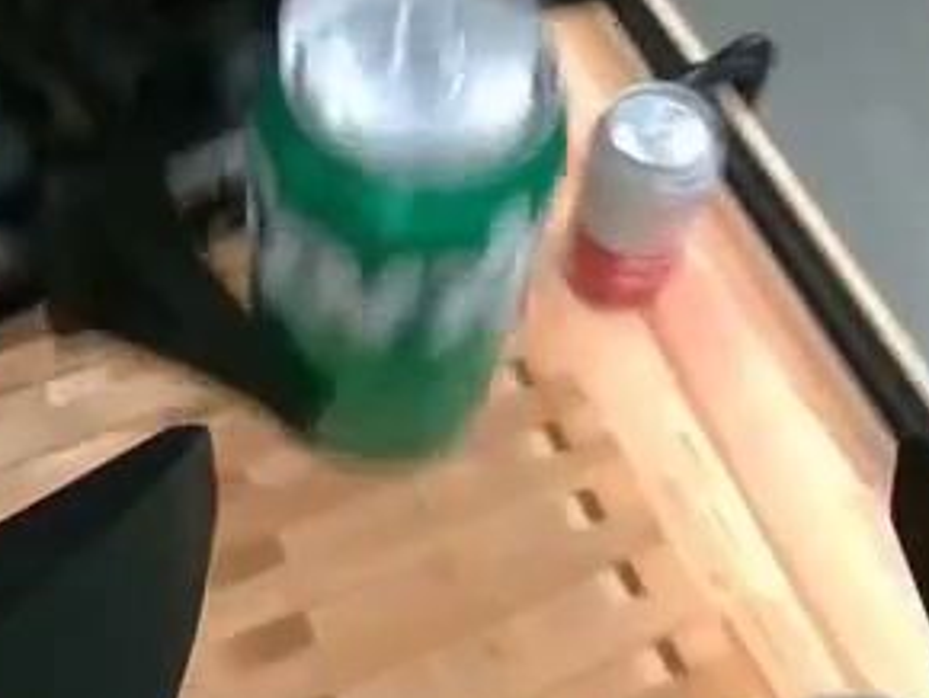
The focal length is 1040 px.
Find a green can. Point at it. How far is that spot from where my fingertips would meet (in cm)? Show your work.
Where the fingertips would meet: at (585, 467), depth ≈ 10.9 cm
Green can: at (405, 148), depth ≈ 18.5 cm
Ahead = object depth - fingertip depth = 18.5 - 10.9 = 7.6 cm
Right of the fingertips ≈ -2.5 cm
Down from the fingertips ≈ -4.4 cm
Distance = √(ahead² + right² + down²) = √(7.6² + (-2.5)² + (-4.4)²) = 9.1 cm
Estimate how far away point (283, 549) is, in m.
0.329
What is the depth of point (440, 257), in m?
0.198
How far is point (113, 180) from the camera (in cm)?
24.5
